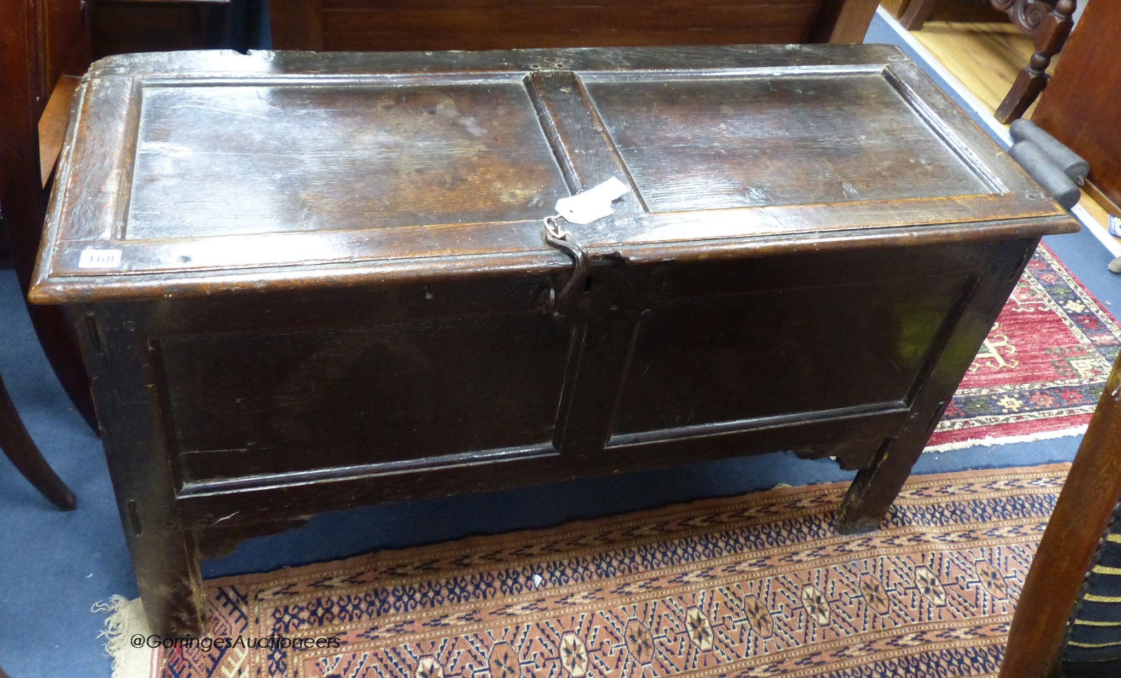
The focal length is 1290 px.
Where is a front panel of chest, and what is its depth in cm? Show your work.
Pixel: (536, 368)
Edge pixels: (105, 394), (953, 328)
Size in pixels = sqrt((953 - 105)**2 + (394 - 328)**2) = 851 px
True size ~ 102.8 cm
Distance = focal length * true size / size in pixels = 1290 * 102.8 / 851 = 155.8 cm
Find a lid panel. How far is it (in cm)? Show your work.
Pixel: (335, 157)
Edge pixels: (133, 167), (550, 150)
Size in pixels = sqrt((550 - 133)**2 + (167 - 150)**2) = 417 px
True size ~ 49.2 cm
Distance = focal length * true size / size in pixels = 1290 * 49.2 / 417 = 152.2 cm
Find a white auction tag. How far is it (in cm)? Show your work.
Pixel: (592, 202)
Edge pixels: (561, 215), (628, 186)
Size in pixels = sqrt((628 - 561)**2 + (215 - 186)**2) = 73 px
True size ~ 8.5 cm
Distance = focal length * true size / size in pixels = 1290 * 8.5 / 73 = 150.2 cm
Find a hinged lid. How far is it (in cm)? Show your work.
Pixel: (502, 164)
Edge pixels: (55, 187), (997, 148)
Size in pixels = sqrt((997 - 55)**2 + (187 - 148)**2) = 943 px
True size ~ 114.0 cm
Distance = focal length * true size / size in pixels = 1290 * 114.0 / 943 = 155.9 cm
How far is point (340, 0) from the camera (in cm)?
194.9
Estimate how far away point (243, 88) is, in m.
1.593
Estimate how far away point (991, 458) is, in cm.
214.1
